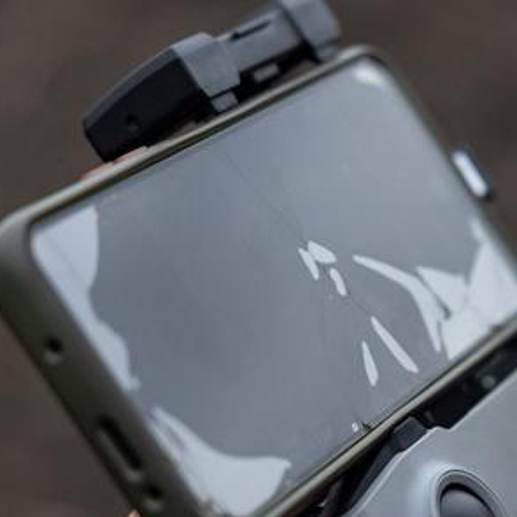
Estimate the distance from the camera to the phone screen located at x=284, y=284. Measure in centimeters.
It's roughly 53.6 centimetres from the lens.
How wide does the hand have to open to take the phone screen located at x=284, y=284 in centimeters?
It measures about 8.0 centimetres.
